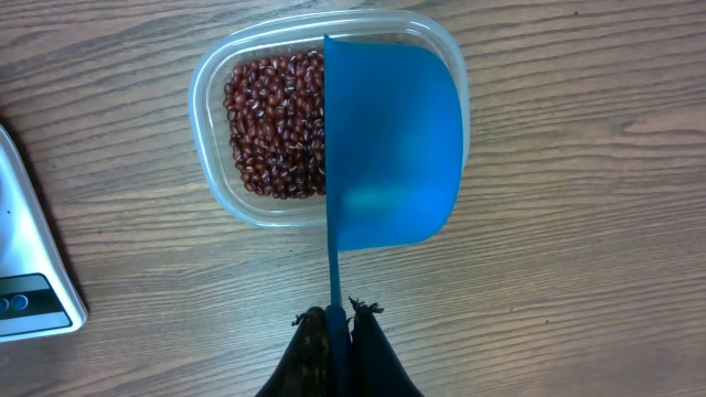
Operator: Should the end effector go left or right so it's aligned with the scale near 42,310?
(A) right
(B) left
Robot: (B) left
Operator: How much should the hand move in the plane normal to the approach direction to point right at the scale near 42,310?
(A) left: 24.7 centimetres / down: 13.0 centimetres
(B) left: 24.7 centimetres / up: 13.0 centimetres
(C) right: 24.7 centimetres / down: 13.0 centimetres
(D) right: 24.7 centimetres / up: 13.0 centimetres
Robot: (A) left: 24.7 centimetres / down: 13.0 centimetres
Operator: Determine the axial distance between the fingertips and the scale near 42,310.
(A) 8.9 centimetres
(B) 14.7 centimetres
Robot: (B) 14.7 centimetres
